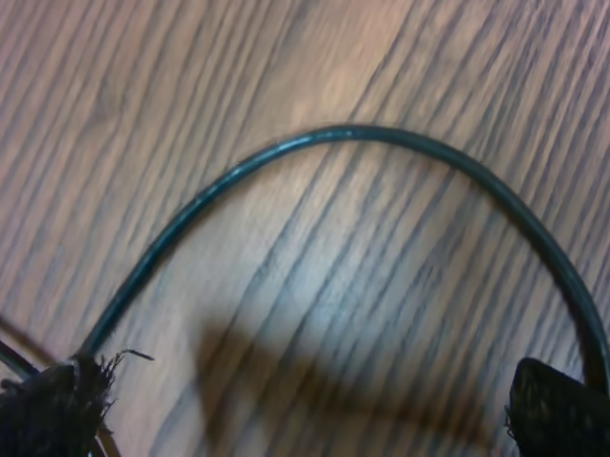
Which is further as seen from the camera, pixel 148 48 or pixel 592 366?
pixel 148 48

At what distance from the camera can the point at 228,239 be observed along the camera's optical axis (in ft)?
0.447

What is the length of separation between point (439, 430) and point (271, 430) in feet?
0.162

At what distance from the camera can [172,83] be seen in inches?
5.84

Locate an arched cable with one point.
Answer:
(343, 131)

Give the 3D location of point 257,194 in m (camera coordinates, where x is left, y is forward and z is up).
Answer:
(0.016, 0.136, 0.011)

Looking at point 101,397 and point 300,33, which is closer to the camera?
point 101,397

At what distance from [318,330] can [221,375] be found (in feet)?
0.113

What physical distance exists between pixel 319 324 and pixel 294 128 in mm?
63

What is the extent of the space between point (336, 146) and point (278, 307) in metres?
0.054

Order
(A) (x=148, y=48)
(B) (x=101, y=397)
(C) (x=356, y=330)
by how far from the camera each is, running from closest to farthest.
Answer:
(B) (x=101, y=397) < (C) (x=356, y=330) < (A) (x=148, y=48)

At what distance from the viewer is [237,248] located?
0.443 feet

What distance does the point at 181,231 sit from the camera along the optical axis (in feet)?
0.460

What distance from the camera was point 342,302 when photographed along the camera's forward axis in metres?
0.125

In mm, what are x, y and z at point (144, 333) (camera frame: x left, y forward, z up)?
(54, 139, -35)

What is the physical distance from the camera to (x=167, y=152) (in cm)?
14.5

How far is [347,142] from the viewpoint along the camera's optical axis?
0.428 feet

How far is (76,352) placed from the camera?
0.144 metres
